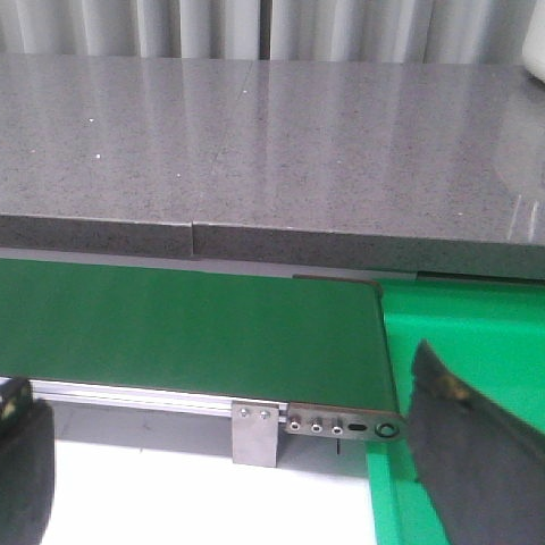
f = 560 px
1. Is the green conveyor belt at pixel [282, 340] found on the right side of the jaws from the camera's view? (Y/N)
Y.
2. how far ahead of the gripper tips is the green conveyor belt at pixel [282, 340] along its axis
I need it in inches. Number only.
11.7
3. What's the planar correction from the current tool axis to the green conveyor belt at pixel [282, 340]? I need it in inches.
1.9 right and 5.7 down
